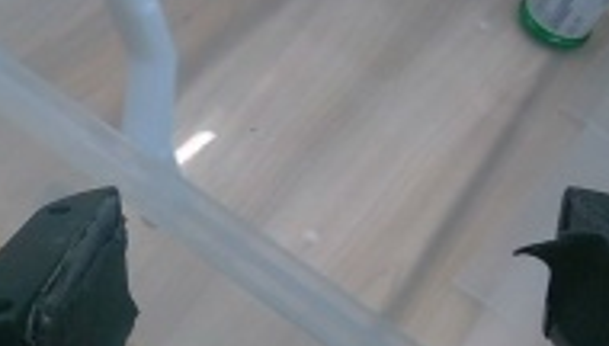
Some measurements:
Input: Camera distance of pixel [91, 72]? Roughly is fine. Say it as you would aloud.
Output: twenty-eight centimetres
Input: Pick the nearer of pixel [347, 213] and pixel [68, 312].
Output: pixel [68, 312]
Input: depth of pixel [360, 197]
Roughly is fine. Say it as you would aloud.
Output: twenty-eight centimetres
